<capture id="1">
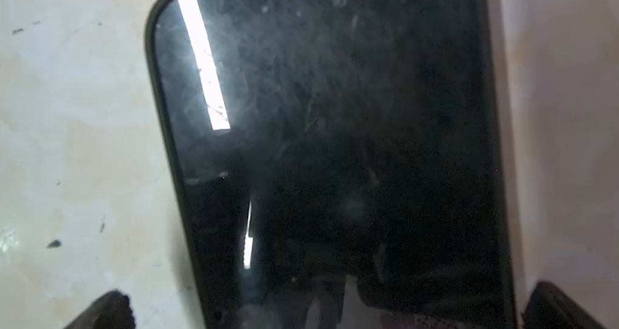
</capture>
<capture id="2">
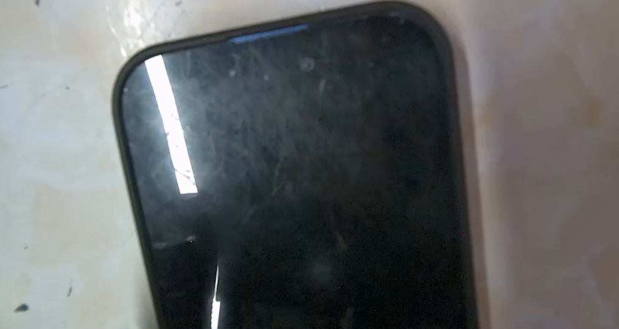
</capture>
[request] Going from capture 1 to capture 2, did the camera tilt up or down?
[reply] up
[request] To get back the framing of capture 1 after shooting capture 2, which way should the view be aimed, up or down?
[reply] down
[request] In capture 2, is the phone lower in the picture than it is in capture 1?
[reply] yes
